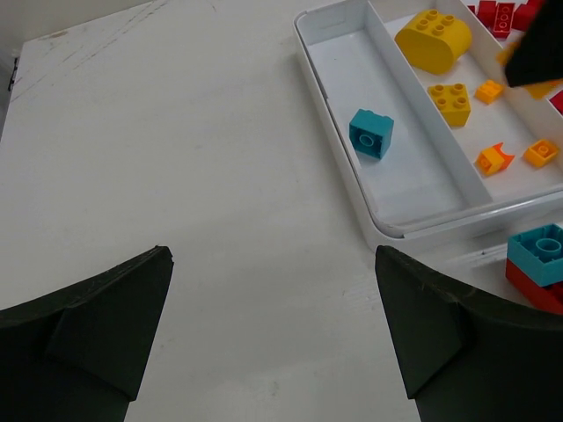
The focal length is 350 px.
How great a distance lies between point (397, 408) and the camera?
0.733 feet

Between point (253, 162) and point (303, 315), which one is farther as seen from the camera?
point (253, 162)

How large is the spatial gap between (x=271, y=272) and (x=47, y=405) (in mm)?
208

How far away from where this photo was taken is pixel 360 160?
0.304m

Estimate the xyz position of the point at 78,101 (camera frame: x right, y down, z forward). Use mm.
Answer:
(-251, -140, 417)

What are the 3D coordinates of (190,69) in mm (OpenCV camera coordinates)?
(-111, -174, 407)

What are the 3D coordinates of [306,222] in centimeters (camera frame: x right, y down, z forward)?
(1.9, 0.6, 29.4)

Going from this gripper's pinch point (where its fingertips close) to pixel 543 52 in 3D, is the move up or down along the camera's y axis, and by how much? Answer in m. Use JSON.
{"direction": "up", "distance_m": 0.089}

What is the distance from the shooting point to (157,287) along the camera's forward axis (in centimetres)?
13.8

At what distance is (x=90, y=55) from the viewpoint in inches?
17.93

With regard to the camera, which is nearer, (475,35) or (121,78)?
(475,35)

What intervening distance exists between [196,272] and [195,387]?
0.088 metres

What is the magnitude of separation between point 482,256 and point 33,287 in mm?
383

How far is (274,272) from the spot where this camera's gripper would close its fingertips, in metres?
0.133

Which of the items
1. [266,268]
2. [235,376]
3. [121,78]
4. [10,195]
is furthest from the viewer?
[121,78]

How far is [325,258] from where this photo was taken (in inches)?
10.91

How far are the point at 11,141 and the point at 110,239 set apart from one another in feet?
0.701

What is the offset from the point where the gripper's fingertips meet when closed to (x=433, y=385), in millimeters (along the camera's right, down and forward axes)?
(47, 30, -56)

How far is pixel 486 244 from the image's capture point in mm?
260

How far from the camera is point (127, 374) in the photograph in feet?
0.367

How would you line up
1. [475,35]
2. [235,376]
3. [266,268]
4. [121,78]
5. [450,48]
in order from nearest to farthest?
[235,376] → [266,268] → [450,48] → [475,35] → [121,78]

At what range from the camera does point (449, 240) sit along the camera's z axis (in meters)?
0.255

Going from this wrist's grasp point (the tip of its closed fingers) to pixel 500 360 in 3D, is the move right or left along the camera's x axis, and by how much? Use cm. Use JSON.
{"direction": "right", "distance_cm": 4.6}

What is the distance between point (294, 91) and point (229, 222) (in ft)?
0.526

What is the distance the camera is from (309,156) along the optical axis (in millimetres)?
324

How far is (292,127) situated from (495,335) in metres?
0.299

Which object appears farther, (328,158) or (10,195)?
(10,195)
